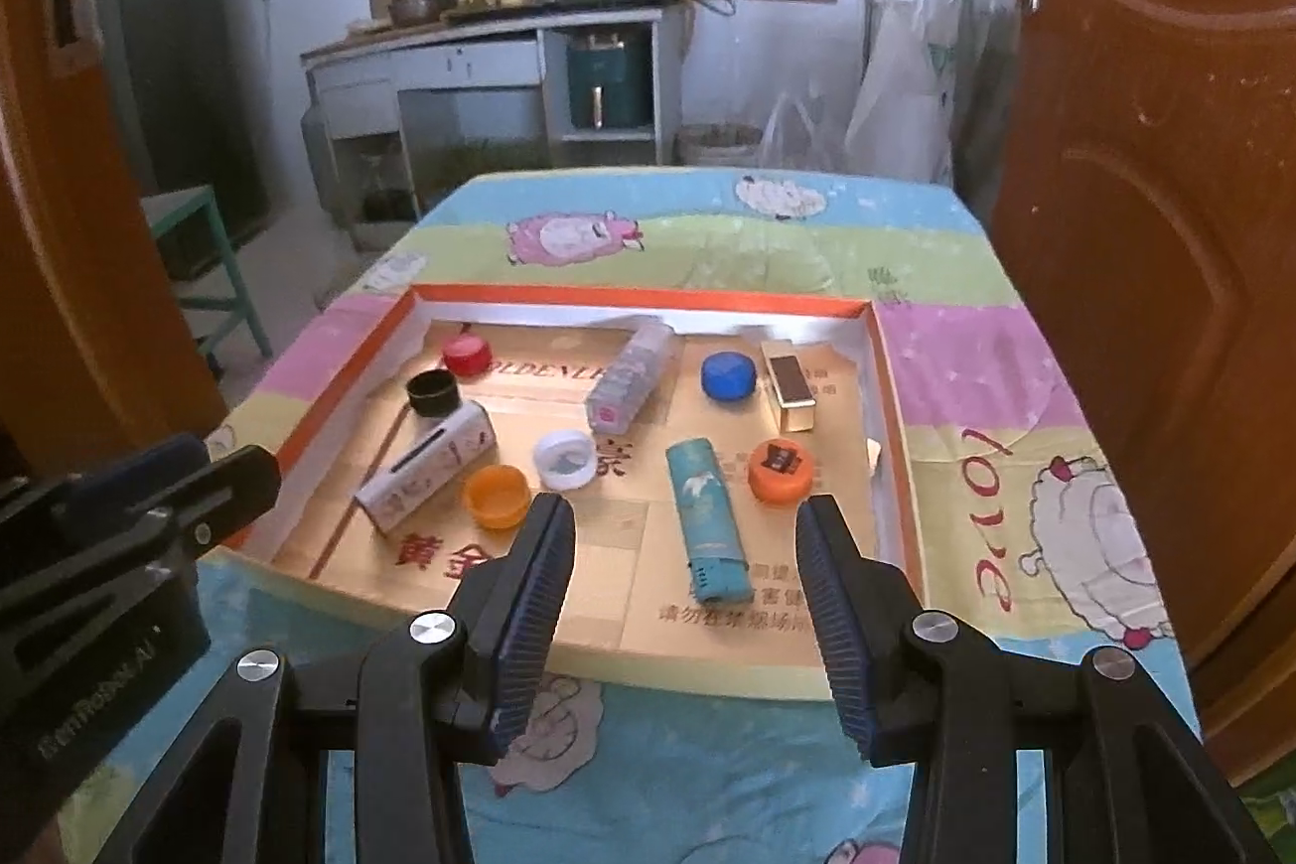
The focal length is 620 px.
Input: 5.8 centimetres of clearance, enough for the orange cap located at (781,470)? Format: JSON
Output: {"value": true}
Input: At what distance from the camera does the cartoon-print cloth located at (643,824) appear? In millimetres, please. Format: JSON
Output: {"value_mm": 158}
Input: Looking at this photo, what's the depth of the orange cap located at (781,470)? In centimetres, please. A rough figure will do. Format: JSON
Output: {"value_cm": 27}
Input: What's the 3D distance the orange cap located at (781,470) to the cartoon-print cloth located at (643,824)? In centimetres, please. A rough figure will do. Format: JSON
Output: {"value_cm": 16}
